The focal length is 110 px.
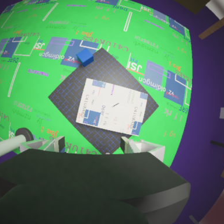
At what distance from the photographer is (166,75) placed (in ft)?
1.22

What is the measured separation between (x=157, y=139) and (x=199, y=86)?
4.306 ft

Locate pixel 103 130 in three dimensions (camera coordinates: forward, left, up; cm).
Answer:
(34.6, 2.7, -6.0)

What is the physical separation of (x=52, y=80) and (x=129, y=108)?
0.28 m

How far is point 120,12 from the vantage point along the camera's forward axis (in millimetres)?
347

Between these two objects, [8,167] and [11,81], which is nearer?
[8,167]

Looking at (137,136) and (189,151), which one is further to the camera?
(189,151)

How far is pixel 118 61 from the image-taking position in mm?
349

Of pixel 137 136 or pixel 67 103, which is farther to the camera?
pixel 137 136

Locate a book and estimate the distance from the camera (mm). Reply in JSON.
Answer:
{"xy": [107, 115], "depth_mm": 316}

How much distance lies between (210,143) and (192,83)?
1.00 meters

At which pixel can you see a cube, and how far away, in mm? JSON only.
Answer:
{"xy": [85, 57], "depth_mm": 295}

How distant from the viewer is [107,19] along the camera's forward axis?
34.1 cm

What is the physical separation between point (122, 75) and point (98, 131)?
20.1cm

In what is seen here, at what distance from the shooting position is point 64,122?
330 mm

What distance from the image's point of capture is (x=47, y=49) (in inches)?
12.39

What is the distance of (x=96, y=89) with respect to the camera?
0.31 meters

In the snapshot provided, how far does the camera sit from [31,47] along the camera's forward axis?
0.996 feet

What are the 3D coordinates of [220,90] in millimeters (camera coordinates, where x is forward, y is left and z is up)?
(1179, -1904, 369)
